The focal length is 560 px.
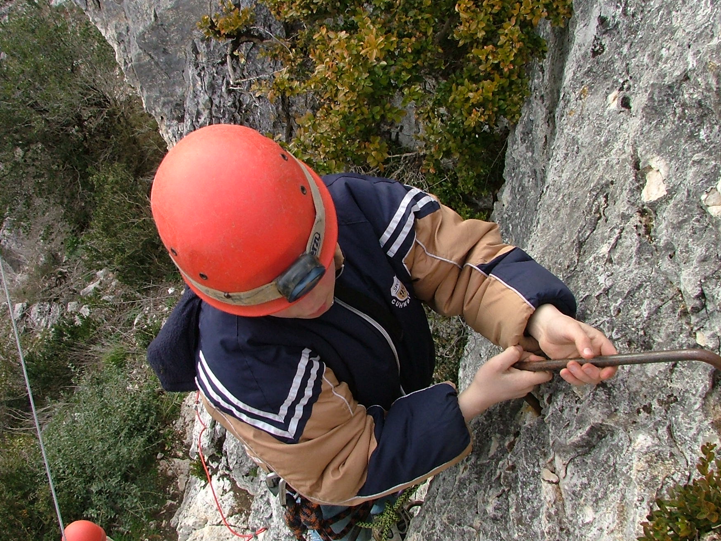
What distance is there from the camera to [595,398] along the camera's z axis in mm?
1824

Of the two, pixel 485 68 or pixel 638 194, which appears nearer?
pixel 638 194

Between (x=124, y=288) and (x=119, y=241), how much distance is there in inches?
42.8

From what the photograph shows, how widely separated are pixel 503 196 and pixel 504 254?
68.3 inches

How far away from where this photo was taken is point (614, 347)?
1.73 metres

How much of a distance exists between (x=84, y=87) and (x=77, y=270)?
4059 millimetres

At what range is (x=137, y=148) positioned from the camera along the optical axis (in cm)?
1223

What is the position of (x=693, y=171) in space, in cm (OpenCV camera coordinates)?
(101, -30, 167)

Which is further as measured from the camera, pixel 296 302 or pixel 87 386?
pixel 87 386

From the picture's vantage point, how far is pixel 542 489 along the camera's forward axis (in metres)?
1.94

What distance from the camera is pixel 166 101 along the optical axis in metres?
6.61

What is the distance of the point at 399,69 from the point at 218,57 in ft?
8.30

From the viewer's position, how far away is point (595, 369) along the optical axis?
5.21 ft

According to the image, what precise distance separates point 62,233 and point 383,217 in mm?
13458

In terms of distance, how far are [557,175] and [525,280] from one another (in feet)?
2.62

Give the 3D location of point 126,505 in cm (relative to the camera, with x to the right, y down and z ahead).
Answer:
(-321, 322, 786)

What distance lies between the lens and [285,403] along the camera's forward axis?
70.1 inches

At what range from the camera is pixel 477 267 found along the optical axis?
203 centimetres

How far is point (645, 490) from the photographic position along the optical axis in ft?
5.38

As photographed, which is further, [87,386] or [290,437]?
[87,386]

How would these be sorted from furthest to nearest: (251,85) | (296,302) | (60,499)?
(60,499), (251,85), (296,302)

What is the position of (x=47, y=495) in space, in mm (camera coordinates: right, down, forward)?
(-4255, 3060, 7828)

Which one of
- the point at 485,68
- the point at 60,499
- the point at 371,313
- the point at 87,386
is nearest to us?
the point at 371,313
